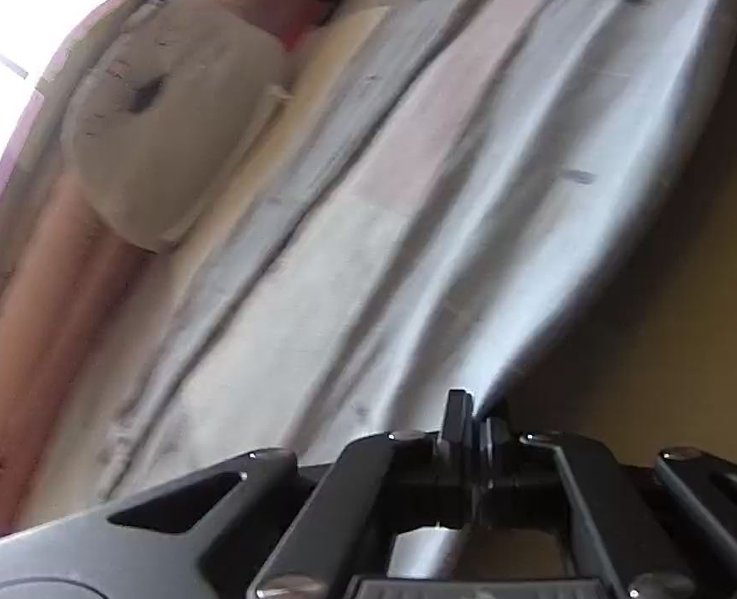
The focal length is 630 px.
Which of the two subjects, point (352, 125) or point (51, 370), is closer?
point (352, 125)

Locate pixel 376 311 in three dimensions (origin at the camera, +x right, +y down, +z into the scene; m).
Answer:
(0.003, 0.005, 0.270)

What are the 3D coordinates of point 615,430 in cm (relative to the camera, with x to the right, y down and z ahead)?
(6.1, 3.4, 14.7)

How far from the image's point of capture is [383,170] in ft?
1.14

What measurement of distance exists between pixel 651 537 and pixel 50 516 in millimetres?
838

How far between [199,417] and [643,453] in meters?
0.31

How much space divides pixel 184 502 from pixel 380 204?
254 mm

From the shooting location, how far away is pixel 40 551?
0.07 meters

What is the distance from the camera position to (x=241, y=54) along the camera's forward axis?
687 millimetres

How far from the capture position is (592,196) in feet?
0.60

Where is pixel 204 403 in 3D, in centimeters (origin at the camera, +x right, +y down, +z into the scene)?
(-10.7, 6.7, 39.5)

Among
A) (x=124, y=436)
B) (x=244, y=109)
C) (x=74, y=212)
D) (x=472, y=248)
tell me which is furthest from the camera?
(x=74, y=212)

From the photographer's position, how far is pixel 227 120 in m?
0.68

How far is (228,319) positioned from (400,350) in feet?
0.77

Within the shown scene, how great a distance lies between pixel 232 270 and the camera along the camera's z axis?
0.49m

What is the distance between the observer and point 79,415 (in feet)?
2.67

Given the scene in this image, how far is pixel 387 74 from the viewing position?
0.43m

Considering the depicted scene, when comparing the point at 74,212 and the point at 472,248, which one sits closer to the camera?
the point at 472,248

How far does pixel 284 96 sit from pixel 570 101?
0.51m

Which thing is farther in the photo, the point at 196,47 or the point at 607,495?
the point at 196,47

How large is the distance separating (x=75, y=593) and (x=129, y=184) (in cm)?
72.8

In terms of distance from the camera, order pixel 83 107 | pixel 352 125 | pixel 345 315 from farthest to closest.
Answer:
1. pixel 83 107
2. pixel 352 125
3. pixel 345 315

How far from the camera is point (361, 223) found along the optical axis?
1.091ft
